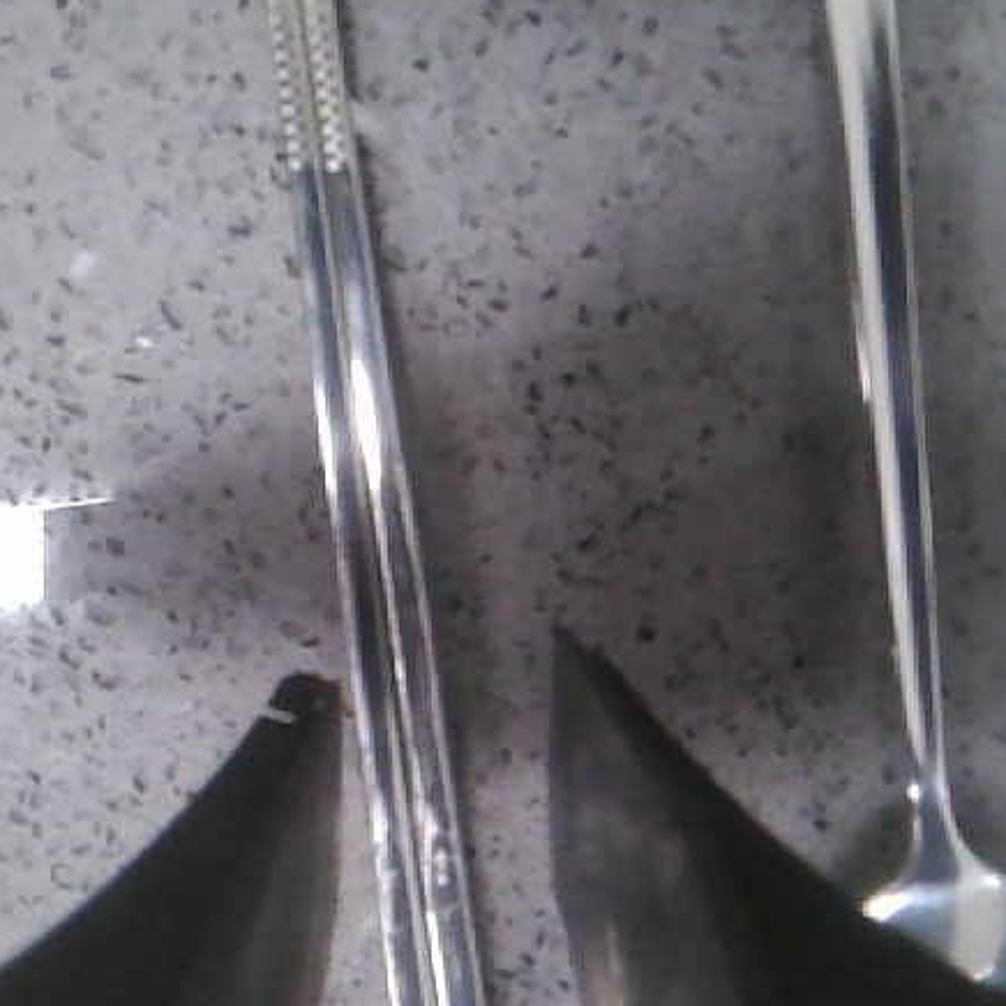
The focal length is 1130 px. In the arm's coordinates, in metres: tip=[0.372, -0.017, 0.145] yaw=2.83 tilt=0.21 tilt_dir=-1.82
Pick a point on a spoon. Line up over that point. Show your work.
Spoon: pixel (984, 921)
Where the gripper would land: (461, 660)
Gap right in the image: about 0.068 m
Gap up in the image: about -0.039 m
Image right, in the arm's axes = (cos(yaw), sin(yaw)) = (cos(2.83), sin(2.83)) = (-0.952, 0.307)
Image up, in the arm's axes = (-sin(yaw), cos(yaw)) = (-0.307, -0.952)
Move = gap right * image right + gap up * image up = 0.068 * (-0.952, 0.307) + (-0.039) * (-0.307, -0.952) = (-0.053, 0.058) m
New position = tip + move = (0.372, -0.017) + (-0.053, 0.058) = (0.319, 0.041) m
Length of the move = sqrt((-0.053)^2 + 0.058^2) = 0.079 m
Already lined up (within 0.02 m)? 0.079 >= 0.02, so no
